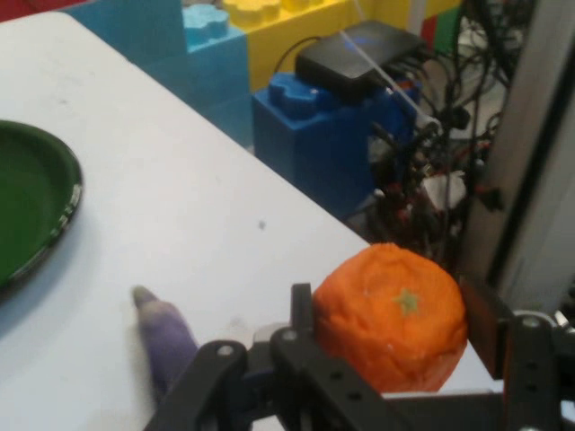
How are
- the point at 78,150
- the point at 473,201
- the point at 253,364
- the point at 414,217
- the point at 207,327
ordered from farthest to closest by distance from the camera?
the point at 414,217
the point at 473,201
the point at 78,150
the point at 207,327
the point at 253,364

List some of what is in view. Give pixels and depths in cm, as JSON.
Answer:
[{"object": "eggplant", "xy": [164, 337], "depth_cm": 27.7}, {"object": "tangerine", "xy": [393, 314], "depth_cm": 15.9}, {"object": "green plate", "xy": [35, 206], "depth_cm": 39.4}]

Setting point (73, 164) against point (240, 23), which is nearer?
point (73, 164)

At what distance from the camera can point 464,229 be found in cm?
71.4

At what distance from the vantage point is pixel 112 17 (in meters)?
1.00

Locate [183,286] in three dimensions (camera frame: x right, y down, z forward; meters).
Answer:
(-0.067, 0.046, 0.347)

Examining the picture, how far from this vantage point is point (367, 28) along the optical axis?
1.07 meters

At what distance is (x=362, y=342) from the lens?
15.4 centimetres

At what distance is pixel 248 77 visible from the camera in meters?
1.29

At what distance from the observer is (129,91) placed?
1.755ft

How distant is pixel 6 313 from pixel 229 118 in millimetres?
1027

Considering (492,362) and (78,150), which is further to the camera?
(78,150)

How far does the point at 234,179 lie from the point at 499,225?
370 mm

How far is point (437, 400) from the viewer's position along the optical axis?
112 mm

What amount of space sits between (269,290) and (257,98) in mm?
736

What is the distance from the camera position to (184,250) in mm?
371

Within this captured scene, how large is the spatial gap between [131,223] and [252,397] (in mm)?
282

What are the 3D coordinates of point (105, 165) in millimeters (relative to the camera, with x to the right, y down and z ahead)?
(-148, -40, 444)
